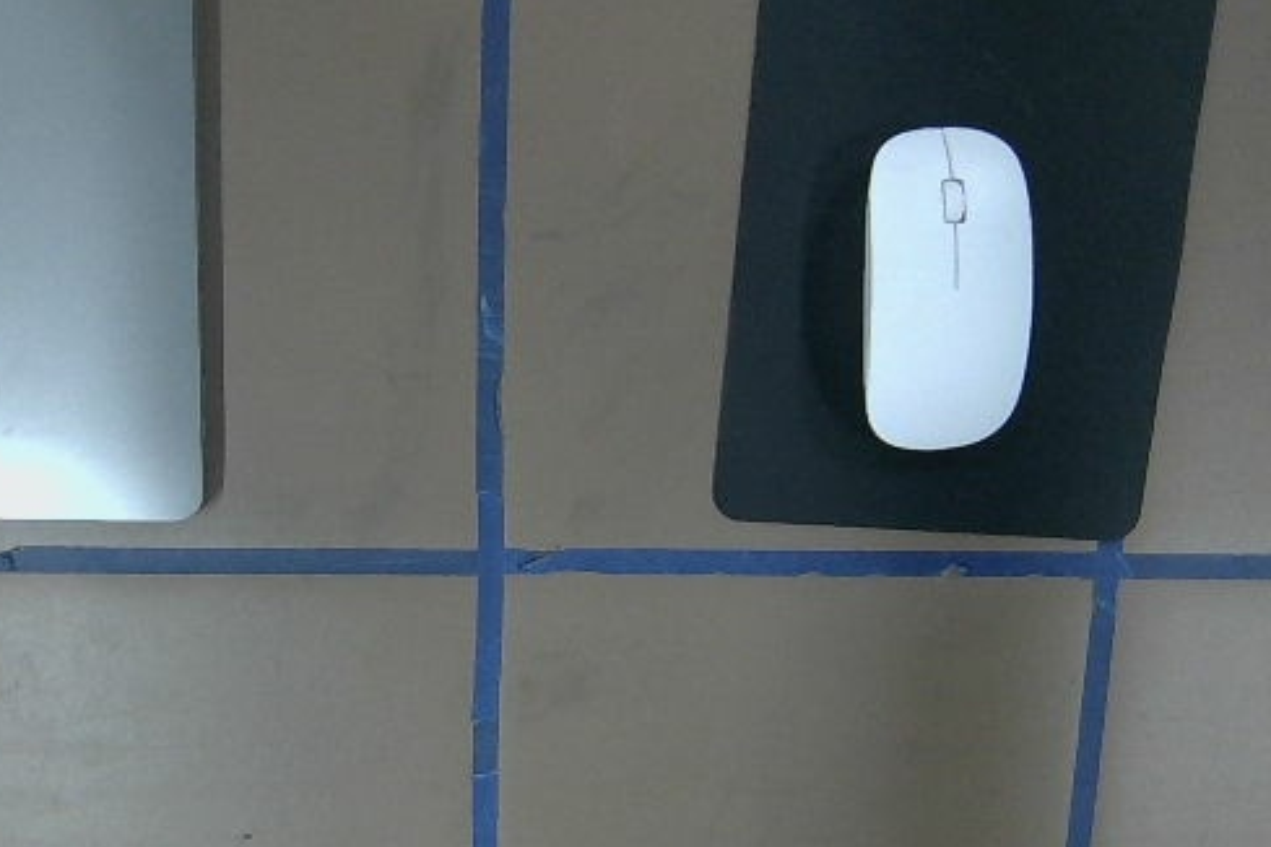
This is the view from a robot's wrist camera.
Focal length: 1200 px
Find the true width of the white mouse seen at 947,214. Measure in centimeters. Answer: 5.8 centimeters.
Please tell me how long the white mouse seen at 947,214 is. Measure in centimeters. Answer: 11.1 centimeters.
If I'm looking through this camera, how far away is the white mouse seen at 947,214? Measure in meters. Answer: 0.414 meters.
